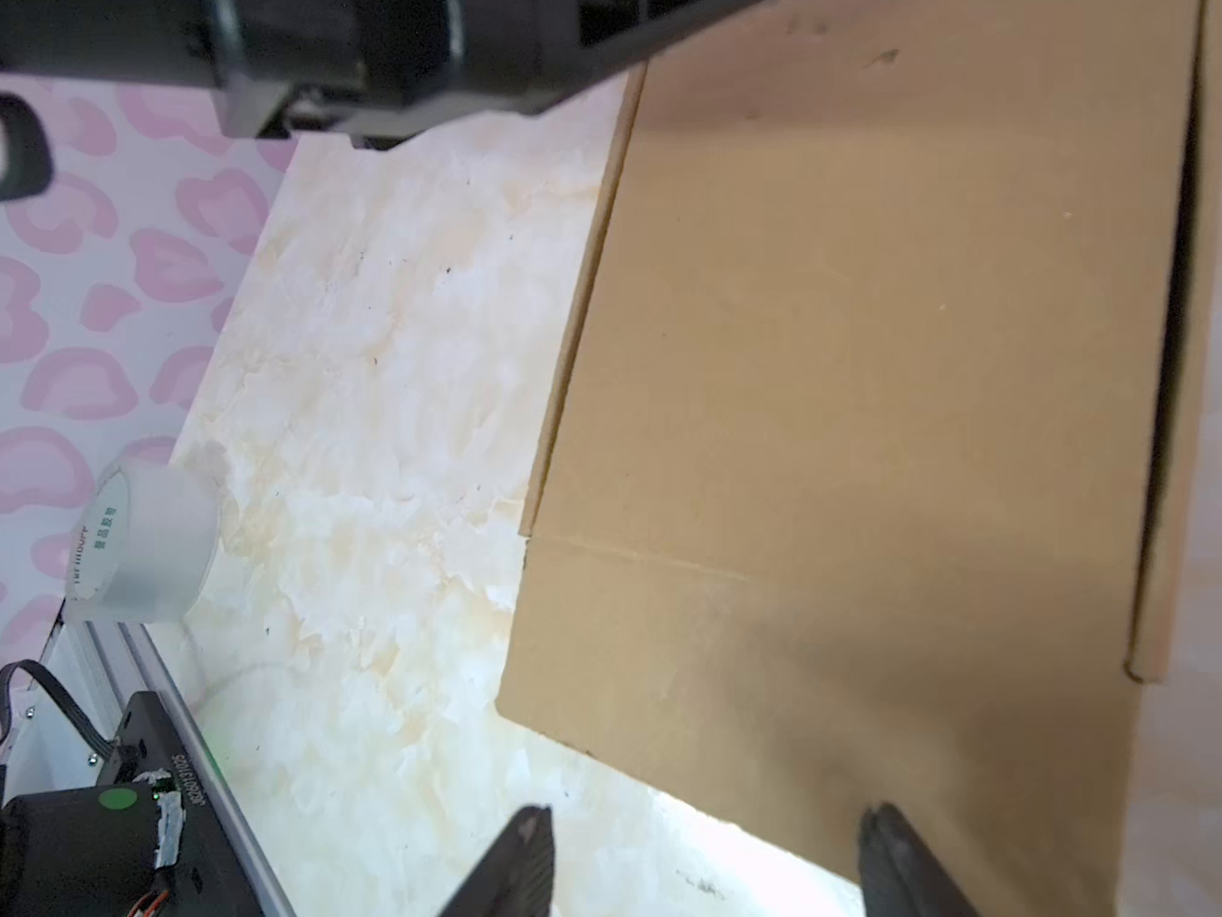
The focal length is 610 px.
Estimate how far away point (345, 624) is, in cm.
30.3
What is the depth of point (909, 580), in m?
0.118
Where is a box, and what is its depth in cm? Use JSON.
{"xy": [860, 485], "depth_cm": 12.7}
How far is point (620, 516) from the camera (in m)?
0.159
